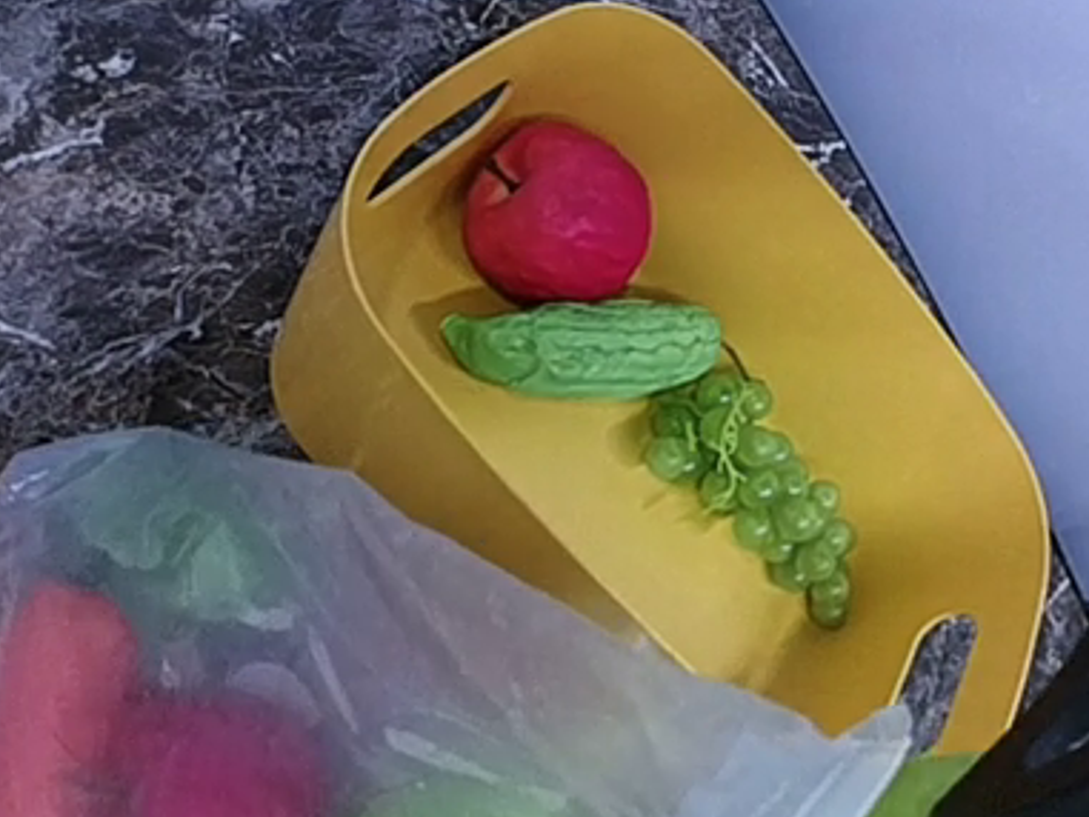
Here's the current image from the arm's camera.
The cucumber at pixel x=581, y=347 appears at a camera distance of 15 inches.
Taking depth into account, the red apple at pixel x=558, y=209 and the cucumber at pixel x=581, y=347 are 2 inches apart.
